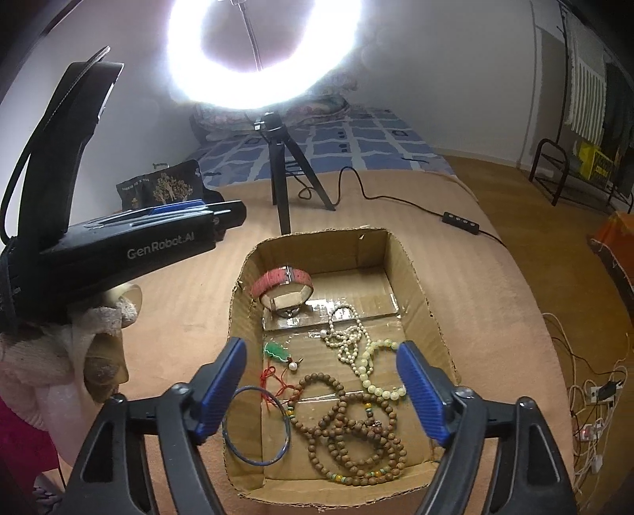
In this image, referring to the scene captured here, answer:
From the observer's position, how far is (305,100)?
2.833 feet

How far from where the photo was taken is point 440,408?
6.8cm

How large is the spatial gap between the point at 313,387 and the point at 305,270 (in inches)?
5.83

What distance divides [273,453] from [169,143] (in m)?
1.114

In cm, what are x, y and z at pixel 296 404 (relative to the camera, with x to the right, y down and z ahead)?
(-2.1, 12.2, 20.7)

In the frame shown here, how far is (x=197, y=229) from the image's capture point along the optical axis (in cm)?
9.4

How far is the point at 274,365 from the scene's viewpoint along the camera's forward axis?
9.38 inches

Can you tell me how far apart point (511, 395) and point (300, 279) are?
270 mm

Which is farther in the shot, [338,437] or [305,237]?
[305,237]

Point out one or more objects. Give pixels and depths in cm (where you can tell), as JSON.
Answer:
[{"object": "green pendant", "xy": [275, 351], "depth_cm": 24.3}, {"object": "blue bangle", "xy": [256, 428]}, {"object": "red-strapped watch", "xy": [283, 279], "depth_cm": 23.8}, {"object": "cardboard box", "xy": [409, 271], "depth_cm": 23.6}]

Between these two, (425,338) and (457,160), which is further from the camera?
(457,160)

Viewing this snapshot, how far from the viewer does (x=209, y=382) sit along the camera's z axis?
78 mm

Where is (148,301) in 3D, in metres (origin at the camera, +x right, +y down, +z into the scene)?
(-0.273, 0.042, 0.320)

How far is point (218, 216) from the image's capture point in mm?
144

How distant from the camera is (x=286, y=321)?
0.884ft

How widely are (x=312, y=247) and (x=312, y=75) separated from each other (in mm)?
221

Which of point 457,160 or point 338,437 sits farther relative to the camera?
point 457,160

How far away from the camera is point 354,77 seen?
2.565 feet
